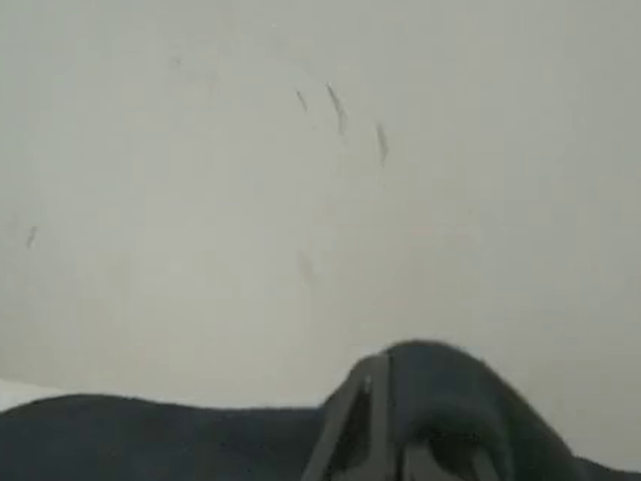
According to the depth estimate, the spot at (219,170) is 11.5 inches from the camera.
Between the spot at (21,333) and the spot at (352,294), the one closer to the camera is the spot at (352,294).
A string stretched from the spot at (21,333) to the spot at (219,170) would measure 6.1 inches.
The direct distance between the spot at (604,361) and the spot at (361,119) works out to 5.1 inches.
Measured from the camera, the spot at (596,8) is 8.6 inches away.
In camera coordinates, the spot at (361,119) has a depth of 10.4 inches.
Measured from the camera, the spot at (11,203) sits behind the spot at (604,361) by 2.6 inches.
